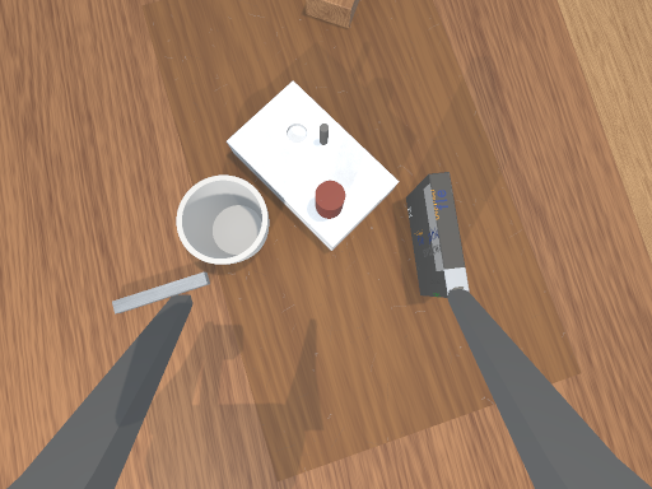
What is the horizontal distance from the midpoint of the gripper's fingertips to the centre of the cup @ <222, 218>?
approx. 10 cm

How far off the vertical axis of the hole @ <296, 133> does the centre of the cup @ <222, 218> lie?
approx. 11 cm

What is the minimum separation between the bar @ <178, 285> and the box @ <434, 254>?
approx. 20 cm

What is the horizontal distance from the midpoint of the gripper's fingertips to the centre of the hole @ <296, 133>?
approx. 15 cm

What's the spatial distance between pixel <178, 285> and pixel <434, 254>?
approx. 24 cm

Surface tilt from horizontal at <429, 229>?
approx. 90 degrees

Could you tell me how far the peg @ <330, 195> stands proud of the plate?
approx. 3 cm

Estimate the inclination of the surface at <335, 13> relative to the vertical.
approx. 0 degrees

